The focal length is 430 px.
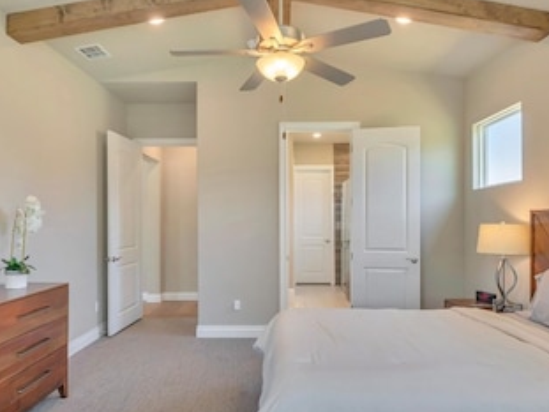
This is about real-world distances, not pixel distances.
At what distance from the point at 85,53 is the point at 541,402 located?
4.48 m

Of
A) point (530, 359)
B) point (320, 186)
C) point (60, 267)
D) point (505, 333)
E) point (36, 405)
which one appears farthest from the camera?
point (320, 186)

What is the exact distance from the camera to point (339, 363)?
1.97 meters

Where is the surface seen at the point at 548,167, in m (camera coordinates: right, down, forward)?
(2.13, -0.29, 3.33)

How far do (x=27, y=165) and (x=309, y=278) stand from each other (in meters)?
5.94

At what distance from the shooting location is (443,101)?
4.84 m

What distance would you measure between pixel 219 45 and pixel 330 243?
4.96m

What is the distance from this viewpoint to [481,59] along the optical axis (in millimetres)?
4307

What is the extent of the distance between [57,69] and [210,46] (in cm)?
148

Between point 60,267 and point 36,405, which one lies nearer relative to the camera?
point 36,405

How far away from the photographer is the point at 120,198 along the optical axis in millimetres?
5039

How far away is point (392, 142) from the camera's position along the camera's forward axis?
461 cm

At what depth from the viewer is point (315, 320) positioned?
9.15 feet

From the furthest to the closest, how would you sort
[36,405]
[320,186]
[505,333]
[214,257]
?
1. [320,186]
2. [214,257]
3. [36,405]
4. [505,333]

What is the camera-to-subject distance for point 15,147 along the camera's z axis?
346cm

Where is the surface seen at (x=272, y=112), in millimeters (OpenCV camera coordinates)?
(-15, -1034, 4903)

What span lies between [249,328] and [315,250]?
394 centimetres

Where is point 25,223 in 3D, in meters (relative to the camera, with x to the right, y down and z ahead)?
(-1.88, 0.15, 3.26)

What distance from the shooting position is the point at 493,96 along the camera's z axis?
13.8 ft

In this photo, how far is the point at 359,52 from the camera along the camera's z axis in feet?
14.9

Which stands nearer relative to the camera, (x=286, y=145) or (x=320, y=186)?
(x=286, y=145)

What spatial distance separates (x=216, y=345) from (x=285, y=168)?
2070 mm

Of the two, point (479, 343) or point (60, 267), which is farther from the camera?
point (60, 267)
